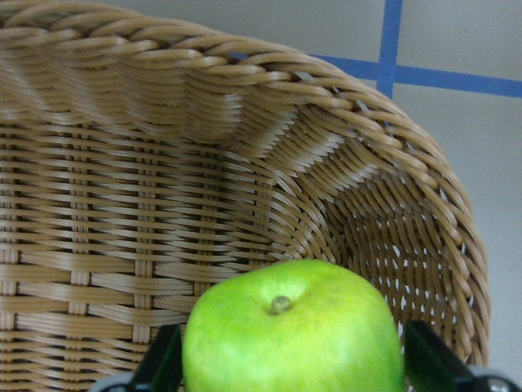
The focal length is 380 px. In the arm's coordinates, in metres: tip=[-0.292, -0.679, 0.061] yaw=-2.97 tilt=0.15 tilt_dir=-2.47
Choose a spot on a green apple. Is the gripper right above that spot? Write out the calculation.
Green apple: at (299, 326)
Going straight down, the gripper lands at: (290, 332)
Error right in the image ~ -0.003 m
Error up in the image ~ 0.016 m
Image right, in the arm's axes = (cos(yaw), sin(yaw)) = (cos(-2.97), sin(-2.97)) = (-0.985, -0.171)
Image up, in the arm's axes = (-sin(yaw), cos(yaw)) = (0.171, -0.985)
Move = error right * image right + error up * image up = -0.003 * (-0.985, -0.171) + 0.016 * (0.171, -0.985) = (0.006, -0.015) m
New position = tip + move = (-0.292, -0.679) + (0.006, -0.015) = (-0.286, -0.694) m
Length of the move = sqrt(0.006**2 + (-0.015)**2) = 0.016 m
Lined up (within 0.02 m)? 0.016 < 0.02, so yes
